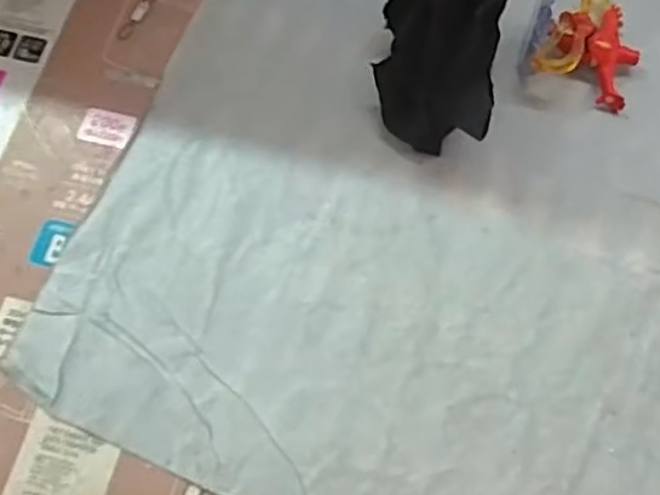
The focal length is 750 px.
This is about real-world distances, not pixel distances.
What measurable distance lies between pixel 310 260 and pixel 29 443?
126mm

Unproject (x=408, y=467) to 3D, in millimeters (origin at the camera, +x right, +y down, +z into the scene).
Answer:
(30, 82, 285)

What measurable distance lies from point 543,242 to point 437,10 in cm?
10.4

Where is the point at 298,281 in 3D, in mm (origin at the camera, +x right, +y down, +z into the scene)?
(-12, 14, 311)

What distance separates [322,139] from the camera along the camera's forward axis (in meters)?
0.328

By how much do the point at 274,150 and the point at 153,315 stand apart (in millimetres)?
85

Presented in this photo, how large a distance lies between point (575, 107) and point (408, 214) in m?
0.090

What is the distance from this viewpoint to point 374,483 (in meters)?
0.285

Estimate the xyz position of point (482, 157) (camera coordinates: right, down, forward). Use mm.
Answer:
(66, -39, 317)

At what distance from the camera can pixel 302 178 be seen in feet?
1.065

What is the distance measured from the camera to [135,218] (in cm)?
32.7

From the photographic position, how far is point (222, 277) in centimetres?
31.5

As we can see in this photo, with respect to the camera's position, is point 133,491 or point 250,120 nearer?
point 133,491

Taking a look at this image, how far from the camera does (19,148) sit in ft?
1.135

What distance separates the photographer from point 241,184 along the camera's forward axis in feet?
1.072

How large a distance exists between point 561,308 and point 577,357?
20mm

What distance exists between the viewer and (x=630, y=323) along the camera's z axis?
290 millimetres

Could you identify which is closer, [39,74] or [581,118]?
[581,118]

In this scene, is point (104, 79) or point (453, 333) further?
point (104, 79)

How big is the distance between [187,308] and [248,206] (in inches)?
1.93

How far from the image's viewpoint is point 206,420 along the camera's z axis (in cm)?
29.9

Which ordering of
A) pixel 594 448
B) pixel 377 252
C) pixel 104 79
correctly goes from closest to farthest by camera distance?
1. pixel 594 448
2. pixel 377 252
3. pixel 104 79

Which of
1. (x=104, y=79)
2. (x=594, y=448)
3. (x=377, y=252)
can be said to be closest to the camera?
(x=594, y=448)
